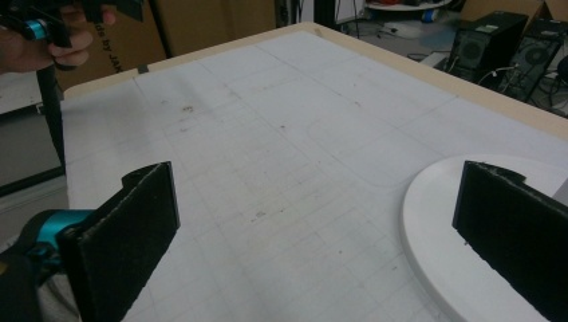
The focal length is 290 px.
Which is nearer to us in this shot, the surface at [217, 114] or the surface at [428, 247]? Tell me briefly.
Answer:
Going with the surface at [428, 247].
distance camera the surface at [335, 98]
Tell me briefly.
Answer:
Estimated at 43.8cm.
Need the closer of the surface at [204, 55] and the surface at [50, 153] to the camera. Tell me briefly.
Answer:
The surface at [204, 55] is closer to the camera.
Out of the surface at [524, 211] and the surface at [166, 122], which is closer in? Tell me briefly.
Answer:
The surface at [524, 211] is closest.
